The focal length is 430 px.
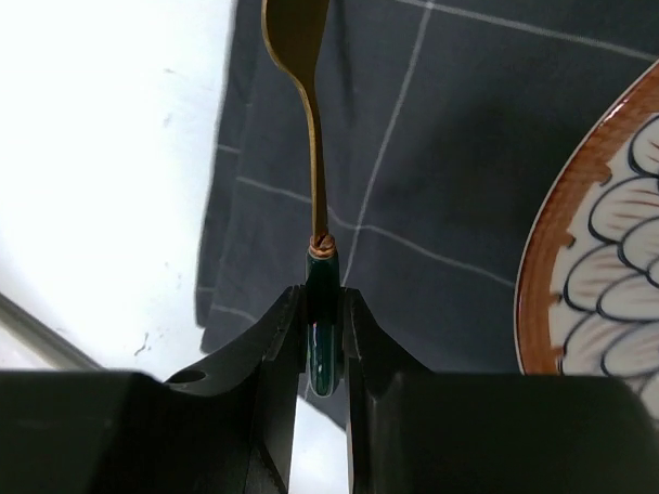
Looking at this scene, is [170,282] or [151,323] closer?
[170,282]

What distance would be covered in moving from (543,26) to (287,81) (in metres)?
0.092

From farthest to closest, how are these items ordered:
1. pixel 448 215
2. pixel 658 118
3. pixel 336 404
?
pixel 336 404 → pixel 448 215 → pixel 658 118

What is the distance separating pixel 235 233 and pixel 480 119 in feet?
0.423

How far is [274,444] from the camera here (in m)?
0.081

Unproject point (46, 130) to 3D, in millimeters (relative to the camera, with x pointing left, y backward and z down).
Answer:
(182, -274, -75)

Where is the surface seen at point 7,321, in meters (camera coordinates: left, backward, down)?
(0.344, -0.458, 0.079)

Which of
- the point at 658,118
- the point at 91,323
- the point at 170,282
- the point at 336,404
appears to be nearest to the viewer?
the point at 658,118

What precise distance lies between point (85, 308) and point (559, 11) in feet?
1.266

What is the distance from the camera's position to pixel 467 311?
17.9 centimetres

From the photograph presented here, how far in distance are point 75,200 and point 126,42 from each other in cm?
13.5

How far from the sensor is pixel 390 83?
0.501 ft

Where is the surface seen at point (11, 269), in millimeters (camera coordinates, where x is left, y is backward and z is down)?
(297, -401, 21)

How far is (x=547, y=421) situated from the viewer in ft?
0.102

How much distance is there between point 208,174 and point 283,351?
152 mm

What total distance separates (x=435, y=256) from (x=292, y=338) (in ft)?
0.292

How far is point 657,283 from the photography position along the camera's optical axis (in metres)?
0.136

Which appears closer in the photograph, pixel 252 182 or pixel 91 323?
pixel 252 182

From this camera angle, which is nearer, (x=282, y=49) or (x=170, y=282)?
(x=282, y=49)

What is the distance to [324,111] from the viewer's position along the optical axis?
169 millimetres

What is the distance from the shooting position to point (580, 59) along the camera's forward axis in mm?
124

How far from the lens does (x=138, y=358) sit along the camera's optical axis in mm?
356

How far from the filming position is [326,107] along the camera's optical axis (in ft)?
0.551
